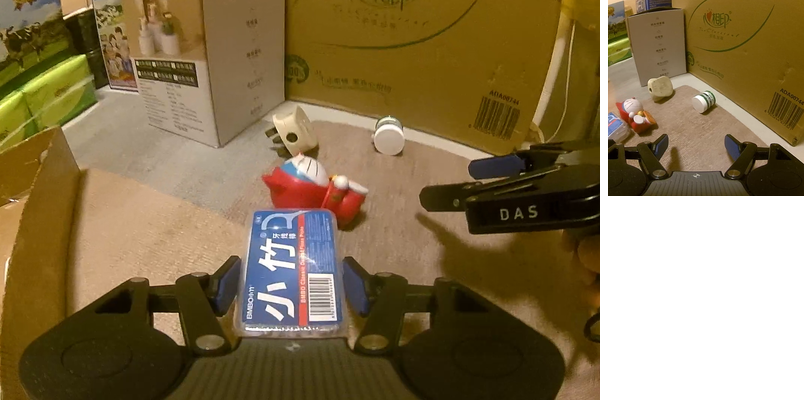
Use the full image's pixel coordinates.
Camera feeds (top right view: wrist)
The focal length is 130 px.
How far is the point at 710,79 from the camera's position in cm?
28.3

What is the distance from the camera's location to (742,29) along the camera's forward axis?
166mm

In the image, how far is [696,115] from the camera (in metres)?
0.22

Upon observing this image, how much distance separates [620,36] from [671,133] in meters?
0.55

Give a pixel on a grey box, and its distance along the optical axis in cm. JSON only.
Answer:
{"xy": [657, 46], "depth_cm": 26.2}

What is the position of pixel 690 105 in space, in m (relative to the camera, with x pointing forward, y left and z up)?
(0.241, 0.029, -0.014)

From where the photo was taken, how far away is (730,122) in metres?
0.21

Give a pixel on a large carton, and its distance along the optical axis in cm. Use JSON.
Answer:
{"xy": [756, 48], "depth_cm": 16.3}

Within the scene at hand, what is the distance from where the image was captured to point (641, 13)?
0.20m

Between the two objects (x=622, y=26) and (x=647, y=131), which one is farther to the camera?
(x=622, y=26)

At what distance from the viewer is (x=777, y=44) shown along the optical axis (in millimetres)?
134

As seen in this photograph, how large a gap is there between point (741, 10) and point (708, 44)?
103mm

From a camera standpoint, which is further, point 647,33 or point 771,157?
point 647,33

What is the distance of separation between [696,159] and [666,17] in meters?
0.29

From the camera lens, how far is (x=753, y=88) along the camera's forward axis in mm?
197

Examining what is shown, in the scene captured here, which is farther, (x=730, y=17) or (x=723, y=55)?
(x=723, y=55)

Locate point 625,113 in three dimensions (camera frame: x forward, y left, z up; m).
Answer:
(0.170, 0.127, -0.024)

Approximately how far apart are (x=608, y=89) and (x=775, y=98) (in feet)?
1.31

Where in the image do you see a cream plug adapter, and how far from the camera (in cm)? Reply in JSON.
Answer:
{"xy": [659, 87], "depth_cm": 23.7}

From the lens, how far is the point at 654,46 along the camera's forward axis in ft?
0.84
